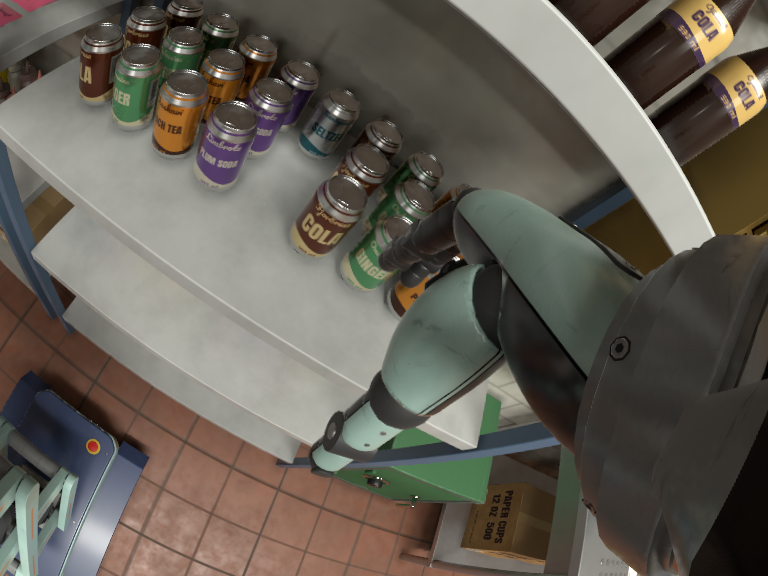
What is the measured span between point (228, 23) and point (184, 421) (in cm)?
125.4

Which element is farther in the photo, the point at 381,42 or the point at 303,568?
the point at 303,568

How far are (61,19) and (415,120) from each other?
770mm

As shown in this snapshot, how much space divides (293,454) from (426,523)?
82.2 centimetres

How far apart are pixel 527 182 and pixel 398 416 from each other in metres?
0.678

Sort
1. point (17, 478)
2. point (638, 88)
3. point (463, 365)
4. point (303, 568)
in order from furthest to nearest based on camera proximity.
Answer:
point (303, 568) → point (17, 478) → point (638, 88) → point (463, 365)

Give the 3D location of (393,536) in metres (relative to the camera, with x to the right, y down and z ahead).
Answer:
(0.042, 1.102, 1.400)

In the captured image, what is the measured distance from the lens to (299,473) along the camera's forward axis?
1.326m

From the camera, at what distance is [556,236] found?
8.0cm

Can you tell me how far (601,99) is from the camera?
14.8cm

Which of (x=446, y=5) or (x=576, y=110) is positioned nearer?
(x=576, y=110)

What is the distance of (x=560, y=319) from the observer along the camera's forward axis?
0.210ft

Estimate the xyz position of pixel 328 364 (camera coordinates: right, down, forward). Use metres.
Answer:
(-0.070, 0.097, 0.461)

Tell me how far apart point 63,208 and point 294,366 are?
984 mm

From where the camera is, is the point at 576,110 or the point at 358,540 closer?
the point at 576,110

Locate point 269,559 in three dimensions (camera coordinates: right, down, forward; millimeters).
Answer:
(-430, 1019, 1094)

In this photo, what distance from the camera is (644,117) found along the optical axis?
14.5 cm

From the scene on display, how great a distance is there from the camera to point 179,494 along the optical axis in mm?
1039

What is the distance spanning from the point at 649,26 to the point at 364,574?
71.15 inches

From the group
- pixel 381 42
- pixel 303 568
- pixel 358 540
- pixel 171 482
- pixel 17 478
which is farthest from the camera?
pixel 358 540

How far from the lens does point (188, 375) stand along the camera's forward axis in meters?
0.729

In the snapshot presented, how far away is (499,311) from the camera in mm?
83

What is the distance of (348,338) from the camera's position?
494 millimetres
